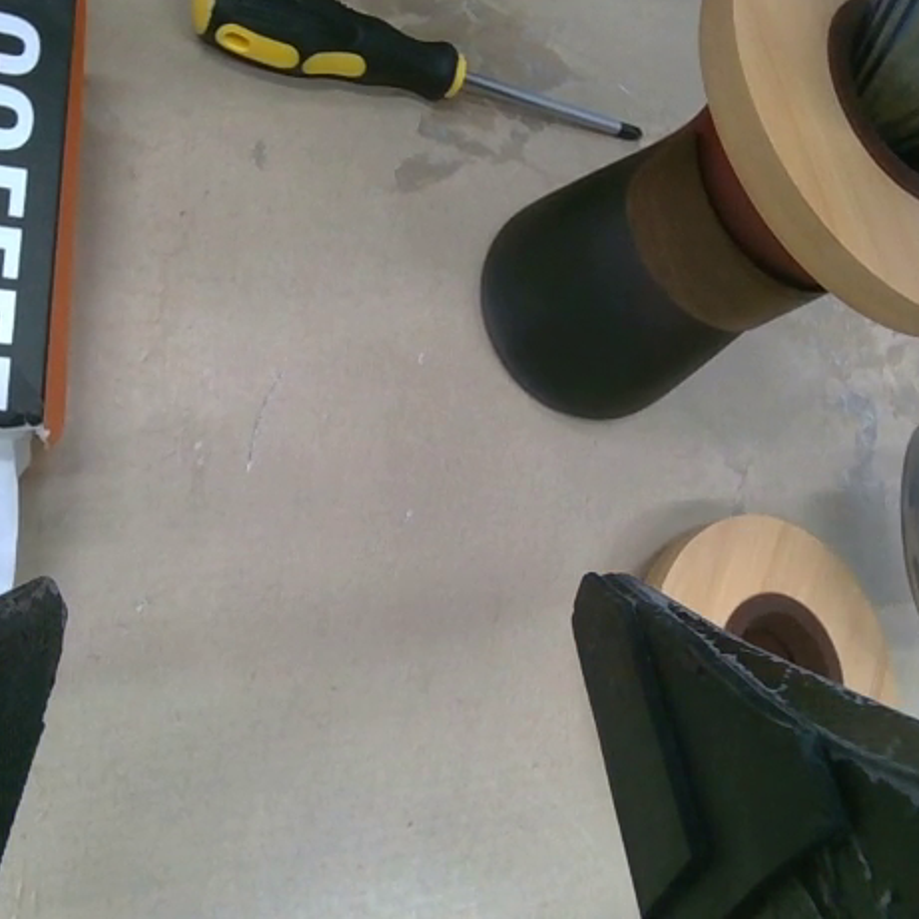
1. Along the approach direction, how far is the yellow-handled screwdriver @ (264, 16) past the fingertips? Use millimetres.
Around 217 mm forward.
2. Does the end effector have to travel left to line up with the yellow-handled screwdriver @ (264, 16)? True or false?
True
